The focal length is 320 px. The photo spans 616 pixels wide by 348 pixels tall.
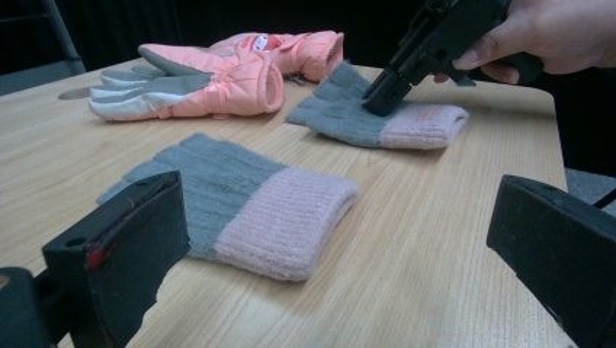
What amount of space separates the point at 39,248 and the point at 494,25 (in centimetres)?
33.7

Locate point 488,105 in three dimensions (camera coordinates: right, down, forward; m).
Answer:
(0.193, -0.074, 0.336)

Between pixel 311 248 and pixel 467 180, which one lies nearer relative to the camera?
pixel 311 248

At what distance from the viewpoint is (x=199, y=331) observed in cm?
13.6

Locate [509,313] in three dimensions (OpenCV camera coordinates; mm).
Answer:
(89, 62, 139)

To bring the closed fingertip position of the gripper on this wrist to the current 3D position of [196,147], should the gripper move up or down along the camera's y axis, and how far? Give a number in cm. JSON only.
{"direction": "up", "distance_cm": 2.9}

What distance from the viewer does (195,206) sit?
0.187 metres

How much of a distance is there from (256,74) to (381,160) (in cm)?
14.3

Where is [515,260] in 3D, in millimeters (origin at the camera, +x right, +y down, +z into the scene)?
(56, 23, 85)

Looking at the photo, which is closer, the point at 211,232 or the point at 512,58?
the point at 211,232

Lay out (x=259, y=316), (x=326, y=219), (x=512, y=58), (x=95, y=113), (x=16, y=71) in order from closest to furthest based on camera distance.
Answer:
(x=259, y=316) < (x=326, y=219) < (x=512, y=58) < (x=95, y=113) < (x=16, y=71)

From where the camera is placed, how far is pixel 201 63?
34.0cm

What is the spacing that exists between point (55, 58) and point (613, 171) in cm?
211.5

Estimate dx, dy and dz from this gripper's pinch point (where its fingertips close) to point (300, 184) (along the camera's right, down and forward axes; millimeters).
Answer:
(-15, -1, 80)

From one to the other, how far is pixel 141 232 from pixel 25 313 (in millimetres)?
25

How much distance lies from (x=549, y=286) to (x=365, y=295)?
86 millimetres

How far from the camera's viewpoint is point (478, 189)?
0.214 m

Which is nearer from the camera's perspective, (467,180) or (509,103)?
(467,180)

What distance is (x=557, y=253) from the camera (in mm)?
72

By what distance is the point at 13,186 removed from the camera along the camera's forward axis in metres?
0.233

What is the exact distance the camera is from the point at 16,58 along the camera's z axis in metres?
1.327

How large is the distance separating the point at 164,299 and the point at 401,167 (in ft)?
0.583

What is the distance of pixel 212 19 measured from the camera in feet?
3.688

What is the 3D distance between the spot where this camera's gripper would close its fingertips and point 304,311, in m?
0.063

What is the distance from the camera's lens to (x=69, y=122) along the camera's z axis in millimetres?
327

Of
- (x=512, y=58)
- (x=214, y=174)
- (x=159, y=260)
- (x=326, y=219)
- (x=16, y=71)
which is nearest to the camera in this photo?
(x=159, y=260)

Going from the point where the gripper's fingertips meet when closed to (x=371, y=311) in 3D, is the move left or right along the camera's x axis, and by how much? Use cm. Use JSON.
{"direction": "right", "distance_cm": 1.9}
